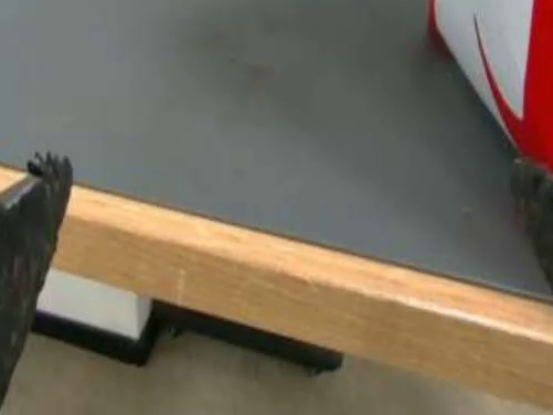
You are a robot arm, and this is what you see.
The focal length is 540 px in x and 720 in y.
**Question:** Depth comparison between the point at (162, 337) and the point at (539, 150): which is farther? Answer in a sentence.
**Answer:** I'd go with the point at (162, 337).

**Question:** Estimate depth: the point at (277, 187). Tell me briefly.
**Answer:** Roughly 24.3 cm from the viewpoint.

**Question:** What distance is the point at (134, 382) from the camera at? Tell me briefly.
**Answer:** 115.0 cm or so.

**Question:** From where this photo was taken, how far away is the point at (56, 93)? Answer in a sentence.
**Answer:** It's roughly 28.8 cm from the lens.

**Question:** Quick one: depth of the point at (361, 92)? Answer in a sentence.
**Answer:** It's 32.0 cm away.

**Question:** Please tell me the depth of the point at (534, 113) as seen from the camera. Tell me briefly.
**Answer:** 20.2 cm.

